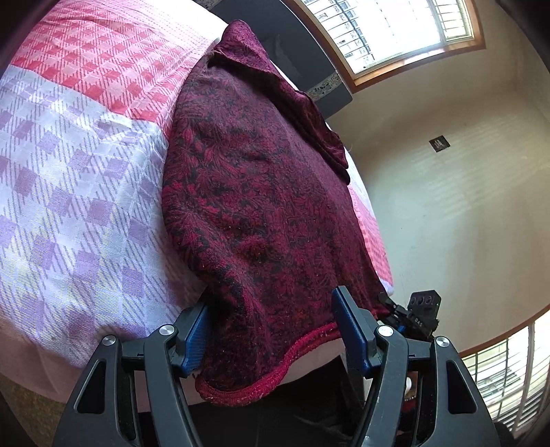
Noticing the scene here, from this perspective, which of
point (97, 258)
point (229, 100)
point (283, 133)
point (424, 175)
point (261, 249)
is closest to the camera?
point (97, 258)

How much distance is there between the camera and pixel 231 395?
8.1 centimetres

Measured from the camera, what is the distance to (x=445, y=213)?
4.449 feet

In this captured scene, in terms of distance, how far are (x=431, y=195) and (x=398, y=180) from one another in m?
0.339

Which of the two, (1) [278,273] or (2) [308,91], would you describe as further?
(2) [308,91]

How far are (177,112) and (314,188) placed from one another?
18.2 centimetres

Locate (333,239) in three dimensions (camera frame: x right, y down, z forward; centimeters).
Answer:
(7.2, 0.9, 25.6)

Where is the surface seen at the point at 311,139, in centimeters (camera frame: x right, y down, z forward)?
(6.6, -17.3, 36.3)

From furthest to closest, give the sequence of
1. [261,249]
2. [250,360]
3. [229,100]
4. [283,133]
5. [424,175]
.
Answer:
[424,175], [283,133], [229,100], [261,249], [250,360]

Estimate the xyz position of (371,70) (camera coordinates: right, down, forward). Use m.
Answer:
(0.841, -1.425, 1.321)

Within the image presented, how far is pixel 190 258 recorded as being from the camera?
0.100 meters

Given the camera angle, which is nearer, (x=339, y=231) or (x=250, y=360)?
(x=250, y=360)

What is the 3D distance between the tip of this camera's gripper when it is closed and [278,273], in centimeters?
2.5

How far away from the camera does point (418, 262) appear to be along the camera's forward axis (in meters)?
1.430

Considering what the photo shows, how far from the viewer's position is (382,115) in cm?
164.9

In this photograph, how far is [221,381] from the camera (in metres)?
0.085

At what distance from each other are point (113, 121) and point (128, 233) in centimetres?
7.4

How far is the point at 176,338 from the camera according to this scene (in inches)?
2.79

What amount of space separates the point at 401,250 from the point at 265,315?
176.9cm

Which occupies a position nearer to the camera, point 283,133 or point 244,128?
point 244,128

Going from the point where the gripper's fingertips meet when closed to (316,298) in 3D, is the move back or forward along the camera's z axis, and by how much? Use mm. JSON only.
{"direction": "forward", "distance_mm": 59}

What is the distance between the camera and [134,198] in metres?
0.092

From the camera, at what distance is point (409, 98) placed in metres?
1.435

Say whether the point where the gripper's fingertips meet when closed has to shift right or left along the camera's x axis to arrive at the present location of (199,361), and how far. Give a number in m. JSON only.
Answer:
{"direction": "left", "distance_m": 0.033}

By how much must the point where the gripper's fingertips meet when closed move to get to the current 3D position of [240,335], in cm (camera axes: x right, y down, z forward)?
(-1.7, 1.7, -3.4)

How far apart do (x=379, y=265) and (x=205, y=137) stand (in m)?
0.622

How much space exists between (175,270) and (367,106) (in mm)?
2077
